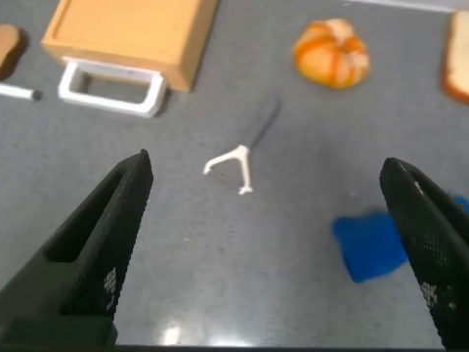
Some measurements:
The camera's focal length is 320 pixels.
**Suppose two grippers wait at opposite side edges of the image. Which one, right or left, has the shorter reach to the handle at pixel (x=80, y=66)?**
left

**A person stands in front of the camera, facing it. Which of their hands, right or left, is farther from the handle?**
left

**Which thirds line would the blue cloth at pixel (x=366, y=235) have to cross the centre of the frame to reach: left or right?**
left

